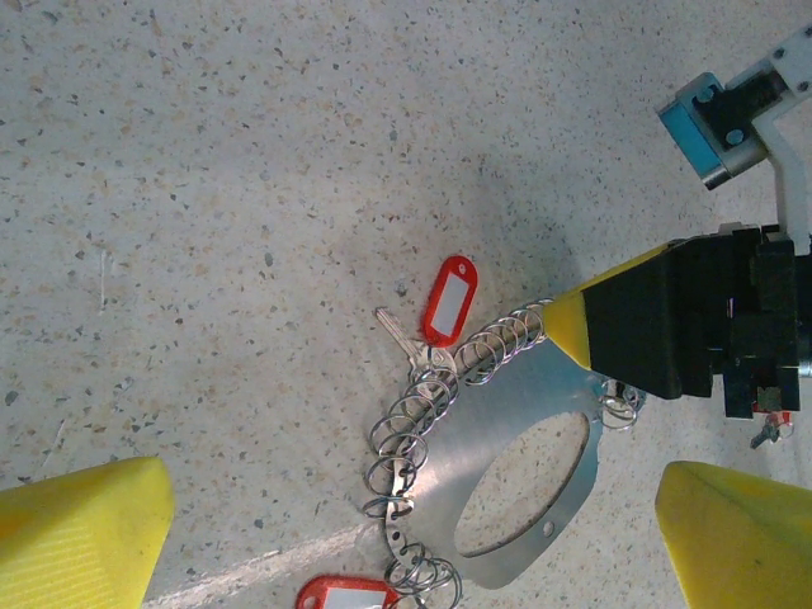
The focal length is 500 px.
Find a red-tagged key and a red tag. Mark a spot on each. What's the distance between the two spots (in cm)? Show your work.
Red-tagged key: pixel (327, 590), depth ≈ 20.9 cm
Red tag: pixel (454, 286), depth ≈ 24.9 cm
Offset in the image plane ≈ 14.4 cm
Depth offset = 24.9 - 20.9 = 4.0 cm
Distance = √(offset in the image plane² + depth offset²) = √(14.4² + 4.0²) = 14.9 cm
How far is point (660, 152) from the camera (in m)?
0.356
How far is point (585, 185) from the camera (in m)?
0.309
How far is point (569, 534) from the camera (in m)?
0.295
